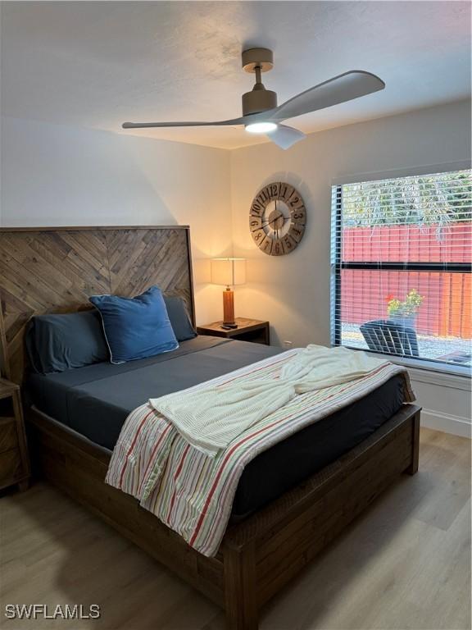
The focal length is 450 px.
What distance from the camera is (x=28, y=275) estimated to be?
3.10 metres

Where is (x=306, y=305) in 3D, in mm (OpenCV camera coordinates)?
(666, -90, 4230)

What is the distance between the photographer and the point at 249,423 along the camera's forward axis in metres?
1.94

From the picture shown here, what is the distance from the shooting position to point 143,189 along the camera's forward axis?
387cm

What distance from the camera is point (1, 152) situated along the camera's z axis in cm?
297

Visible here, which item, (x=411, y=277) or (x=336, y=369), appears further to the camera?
(x=411, y=277)

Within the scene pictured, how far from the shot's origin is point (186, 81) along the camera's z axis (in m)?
2.48

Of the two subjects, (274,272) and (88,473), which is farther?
(274,272)

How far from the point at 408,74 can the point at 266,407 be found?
2.03 m

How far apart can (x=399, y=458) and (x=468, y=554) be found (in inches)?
24.4

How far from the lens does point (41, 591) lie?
201cm

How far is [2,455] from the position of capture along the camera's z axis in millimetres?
2701

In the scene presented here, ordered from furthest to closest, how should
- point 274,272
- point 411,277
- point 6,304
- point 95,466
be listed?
1. point 274,272
2. point 411,277
3. point 6,304
4. point 95,466

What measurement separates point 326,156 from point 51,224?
7.72 feet

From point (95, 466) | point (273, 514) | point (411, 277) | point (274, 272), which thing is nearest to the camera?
point (273, 514)

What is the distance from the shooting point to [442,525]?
2367 mm

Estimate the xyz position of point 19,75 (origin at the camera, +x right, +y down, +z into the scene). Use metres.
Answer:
(-1.12, -1.24, 2.30)

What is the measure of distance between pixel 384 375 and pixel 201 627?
1.58 meters

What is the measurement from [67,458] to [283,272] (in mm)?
2589

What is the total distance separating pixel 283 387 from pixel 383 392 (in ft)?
2.07

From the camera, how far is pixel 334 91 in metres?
1.91

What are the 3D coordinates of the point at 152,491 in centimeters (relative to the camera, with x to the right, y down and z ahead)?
(-36, 77, 193)
